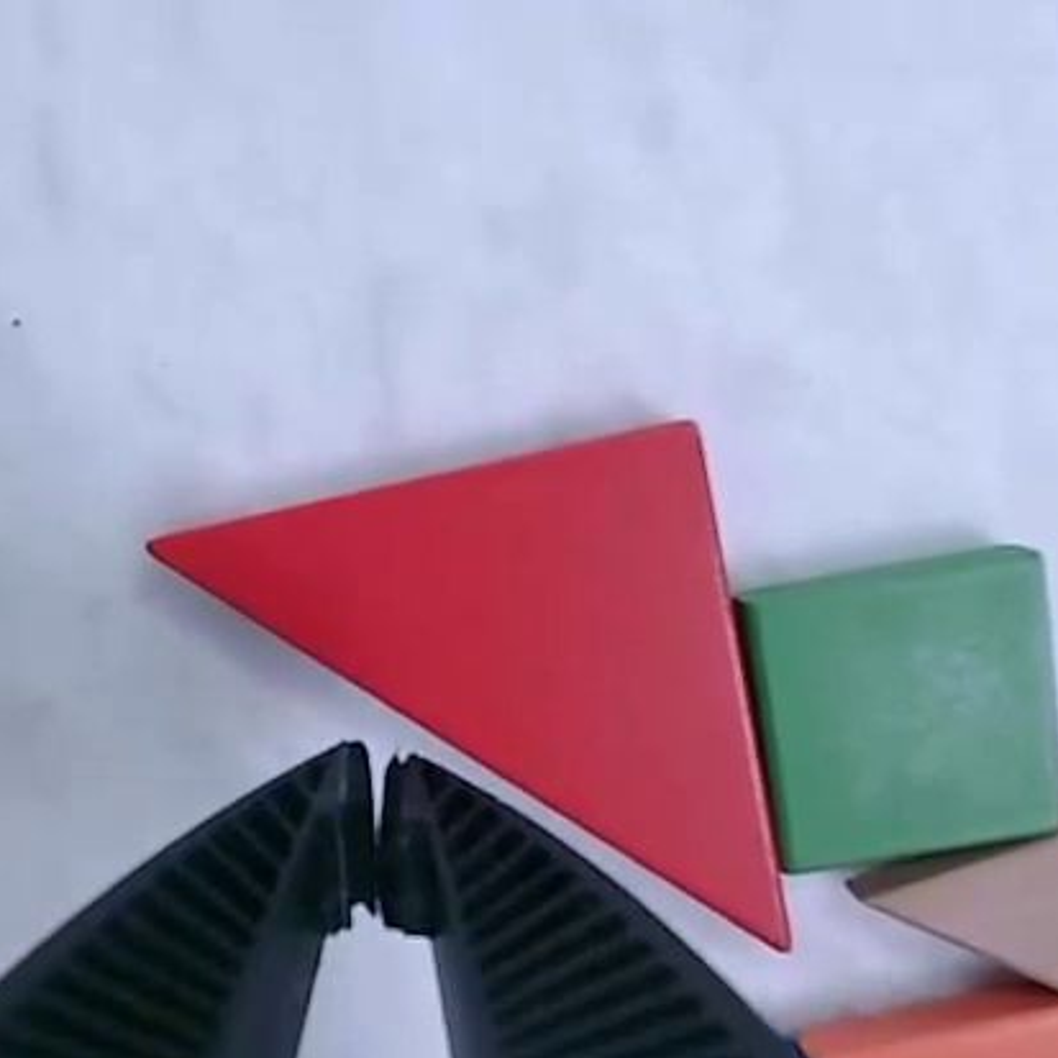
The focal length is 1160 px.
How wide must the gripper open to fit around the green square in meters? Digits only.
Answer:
0.037
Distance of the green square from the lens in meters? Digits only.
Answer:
0.150
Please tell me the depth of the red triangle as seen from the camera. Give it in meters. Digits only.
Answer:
0.152
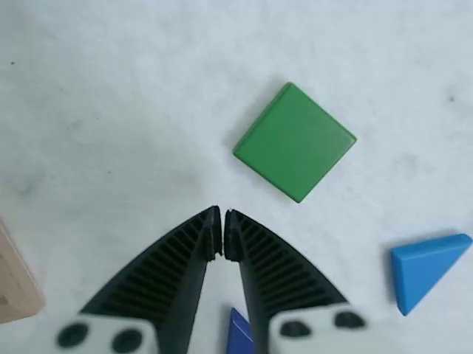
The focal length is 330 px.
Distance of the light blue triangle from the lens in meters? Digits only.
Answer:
0.155
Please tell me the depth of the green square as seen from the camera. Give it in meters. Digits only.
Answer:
0.136
